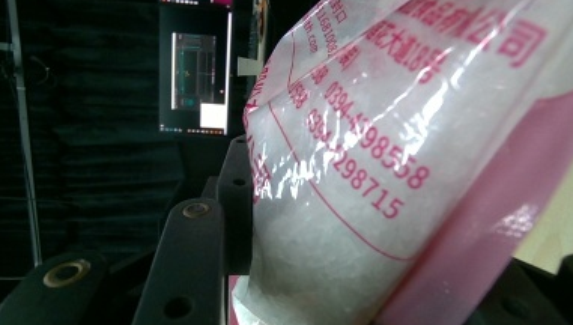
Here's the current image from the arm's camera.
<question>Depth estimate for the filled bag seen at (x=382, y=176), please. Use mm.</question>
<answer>63mm.</answer>
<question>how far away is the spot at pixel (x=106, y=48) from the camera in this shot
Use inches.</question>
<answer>82.1in.</answer>
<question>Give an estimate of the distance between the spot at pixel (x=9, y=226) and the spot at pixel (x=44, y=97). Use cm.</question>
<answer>102.8cm.</answer>
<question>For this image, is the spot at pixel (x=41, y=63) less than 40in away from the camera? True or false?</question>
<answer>False.</answer>
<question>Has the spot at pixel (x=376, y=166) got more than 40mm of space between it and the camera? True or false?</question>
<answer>True.</answer>
